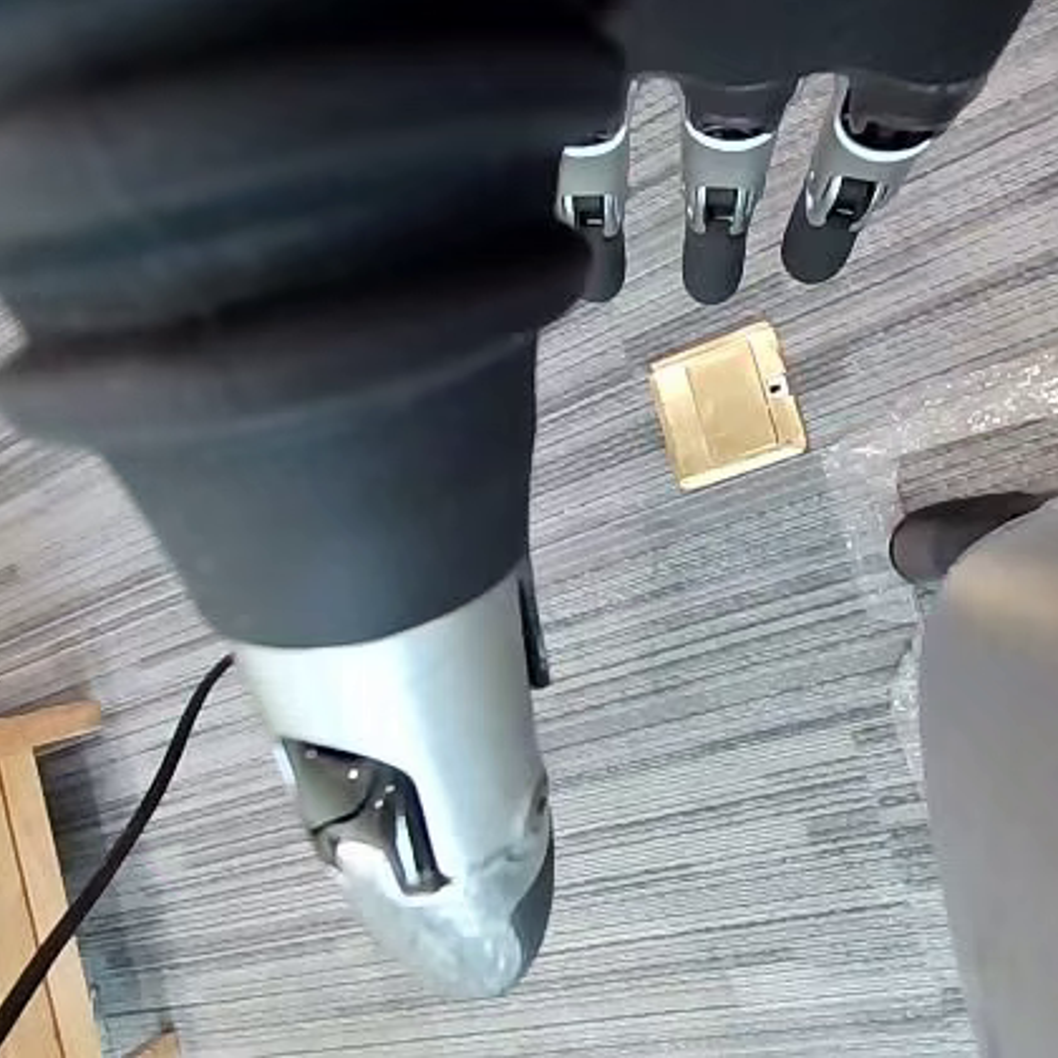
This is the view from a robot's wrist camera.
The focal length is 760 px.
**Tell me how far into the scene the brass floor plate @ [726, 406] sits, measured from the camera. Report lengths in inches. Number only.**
24.8

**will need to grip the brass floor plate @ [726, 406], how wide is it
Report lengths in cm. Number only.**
11.0

